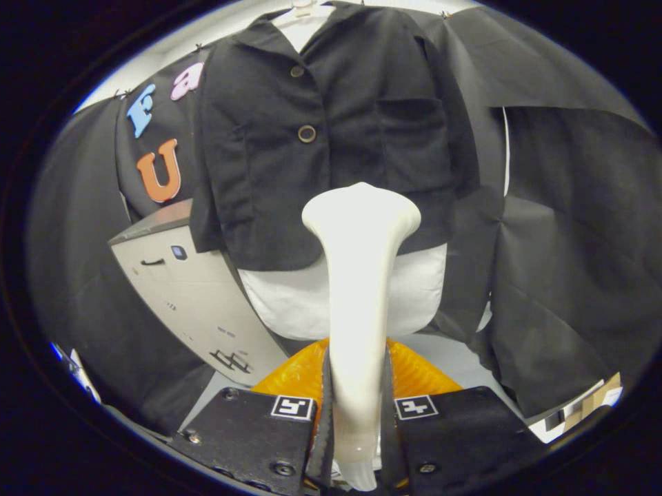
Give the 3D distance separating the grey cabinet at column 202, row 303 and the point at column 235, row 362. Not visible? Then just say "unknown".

396 mm

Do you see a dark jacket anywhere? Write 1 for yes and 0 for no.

1

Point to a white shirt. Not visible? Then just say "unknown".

column 298, row 300

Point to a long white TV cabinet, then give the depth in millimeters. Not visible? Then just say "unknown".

unknown

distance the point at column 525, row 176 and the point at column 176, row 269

1093 mm

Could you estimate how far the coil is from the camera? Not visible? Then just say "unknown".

unknown

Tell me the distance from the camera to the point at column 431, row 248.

307 mm

